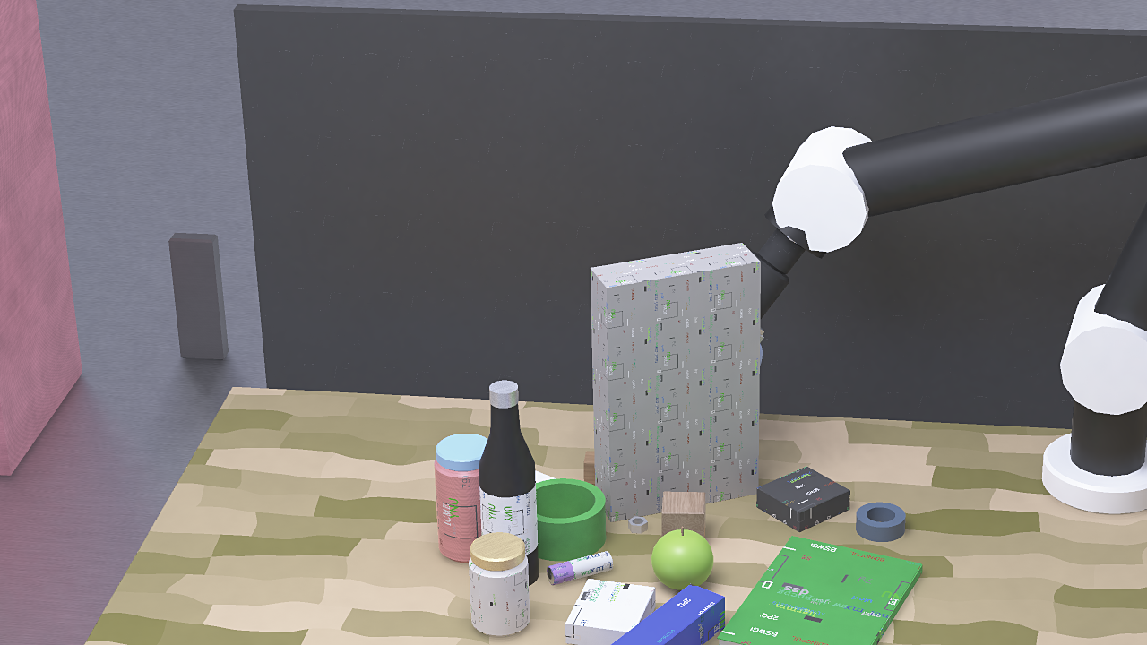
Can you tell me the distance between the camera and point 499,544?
2592mm

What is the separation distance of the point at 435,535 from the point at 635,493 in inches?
8.99

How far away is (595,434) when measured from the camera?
2.81 m

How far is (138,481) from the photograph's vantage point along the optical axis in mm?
4167

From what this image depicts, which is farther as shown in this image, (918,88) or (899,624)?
(918,88)

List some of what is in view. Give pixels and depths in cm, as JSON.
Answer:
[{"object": "battery", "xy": [580, 568], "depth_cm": 269.7}]

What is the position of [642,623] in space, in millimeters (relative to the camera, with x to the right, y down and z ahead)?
(71, 308, 2556)

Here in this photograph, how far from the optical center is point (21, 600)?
12.620ft

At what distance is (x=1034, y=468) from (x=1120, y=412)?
0.577 ft

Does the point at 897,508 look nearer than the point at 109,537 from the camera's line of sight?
Yes

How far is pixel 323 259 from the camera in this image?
10.603 feet

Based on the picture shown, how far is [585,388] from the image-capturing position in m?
3.26

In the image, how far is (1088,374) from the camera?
9.001 feet

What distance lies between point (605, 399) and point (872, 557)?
13.28 inches

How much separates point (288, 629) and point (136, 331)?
6.970 feet

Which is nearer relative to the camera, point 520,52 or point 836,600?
point 836,600

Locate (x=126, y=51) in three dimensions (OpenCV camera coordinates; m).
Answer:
(-1.075, -0.652, 6.029)

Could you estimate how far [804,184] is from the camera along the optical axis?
2.84 meters
